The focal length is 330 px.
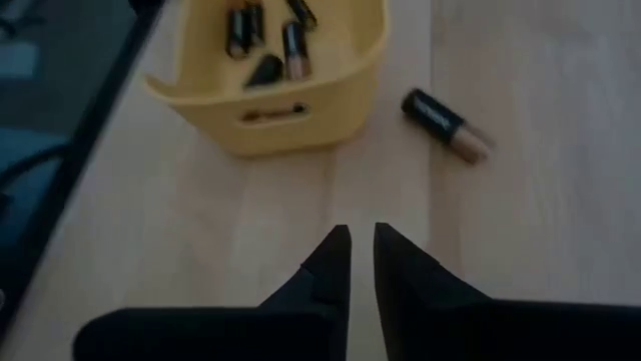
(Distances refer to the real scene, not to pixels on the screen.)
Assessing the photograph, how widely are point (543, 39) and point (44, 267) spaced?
29.9 centimetres

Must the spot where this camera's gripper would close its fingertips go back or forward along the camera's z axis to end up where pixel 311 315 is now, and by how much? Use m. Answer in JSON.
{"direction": "back", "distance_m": 0.074}

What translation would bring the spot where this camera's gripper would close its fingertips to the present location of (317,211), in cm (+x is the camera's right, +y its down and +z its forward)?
(-1.3, -0.4, 5.0)

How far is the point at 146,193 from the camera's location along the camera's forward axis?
0.180m

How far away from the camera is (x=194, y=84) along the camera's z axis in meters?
0.176

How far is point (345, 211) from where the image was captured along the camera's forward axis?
0.157 meters

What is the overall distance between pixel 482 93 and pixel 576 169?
5.8cm

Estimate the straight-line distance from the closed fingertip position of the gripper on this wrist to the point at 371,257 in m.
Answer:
0.042

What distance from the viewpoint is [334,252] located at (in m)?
0.082

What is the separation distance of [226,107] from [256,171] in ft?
0.150

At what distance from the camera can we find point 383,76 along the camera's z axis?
0.188 meters

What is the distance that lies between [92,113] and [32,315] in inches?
4.82

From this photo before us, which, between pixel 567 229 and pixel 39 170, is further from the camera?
pixel 39 170

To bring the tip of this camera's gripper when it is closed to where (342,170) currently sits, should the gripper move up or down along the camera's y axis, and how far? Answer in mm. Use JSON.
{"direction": "up", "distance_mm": 24}

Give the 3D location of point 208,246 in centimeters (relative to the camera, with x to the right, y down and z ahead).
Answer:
(-5.7, 3.2, 16.1)

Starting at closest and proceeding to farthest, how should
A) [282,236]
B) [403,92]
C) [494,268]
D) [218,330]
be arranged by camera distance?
[218,330], [494,268], [282,236], [403,92]

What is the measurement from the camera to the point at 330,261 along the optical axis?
0.251 ft

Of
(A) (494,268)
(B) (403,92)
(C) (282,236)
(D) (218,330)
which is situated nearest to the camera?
(D) (218,330)

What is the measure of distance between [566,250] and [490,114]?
0.072m

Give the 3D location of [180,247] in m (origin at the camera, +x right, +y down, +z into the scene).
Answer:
(-0.072, 0.033, 0.163)

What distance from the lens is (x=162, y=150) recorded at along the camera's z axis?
7.50 inches

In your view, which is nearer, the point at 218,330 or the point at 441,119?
the point at 218,330

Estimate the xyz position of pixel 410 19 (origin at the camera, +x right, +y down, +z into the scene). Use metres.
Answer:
(0.054, -0.101, 0.203)

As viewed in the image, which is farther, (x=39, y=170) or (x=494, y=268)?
(x=39, y=170)

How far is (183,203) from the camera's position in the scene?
0.173 m

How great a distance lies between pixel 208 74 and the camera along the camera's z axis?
19.1cm

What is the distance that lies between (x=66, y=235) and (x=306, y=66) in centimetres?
16.4
